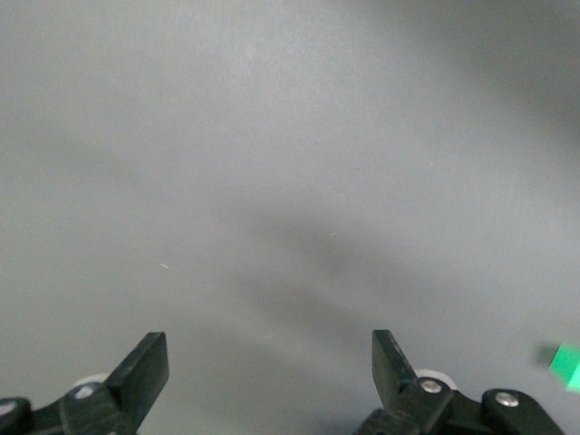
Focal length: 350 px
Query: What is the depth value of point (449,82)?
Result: 37.3 centimeters.
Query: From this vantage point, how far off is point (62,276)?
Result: 43.6 centimeters.
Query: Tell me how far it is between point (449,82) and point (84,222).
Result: 44.7 centimeters.
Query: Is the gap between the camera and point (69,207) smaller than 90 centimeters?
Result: Yes.
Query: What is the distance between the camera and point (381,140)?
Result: 39.0 centimeters.
